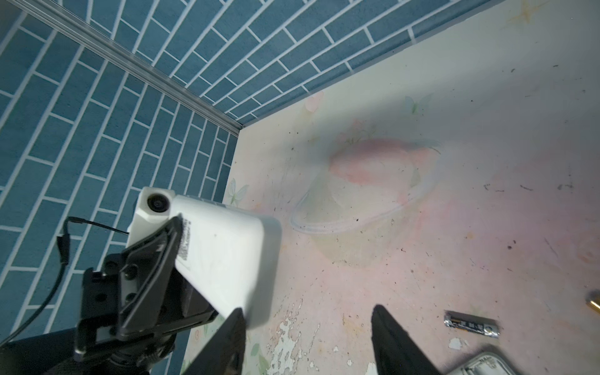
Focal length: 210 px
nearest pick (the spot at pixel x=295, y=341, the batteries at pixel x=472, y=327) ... The batteries at pixel x=472, y=327
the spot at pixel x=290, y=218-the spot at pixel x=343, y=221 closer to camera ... The spot at pixel x=343, y=221
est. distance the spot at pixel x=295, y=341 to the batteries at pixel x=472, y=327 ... 0.24m
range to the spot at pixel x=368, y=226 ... 0.31m
